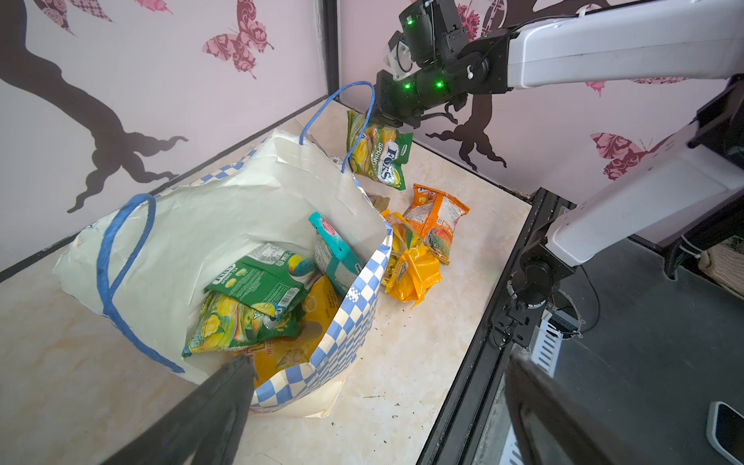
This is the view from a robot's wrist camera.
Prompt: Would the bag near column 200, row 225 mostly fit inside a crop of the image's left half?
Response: yes

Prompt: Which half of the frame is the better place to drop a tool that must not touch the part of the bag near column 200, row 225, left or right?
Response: right

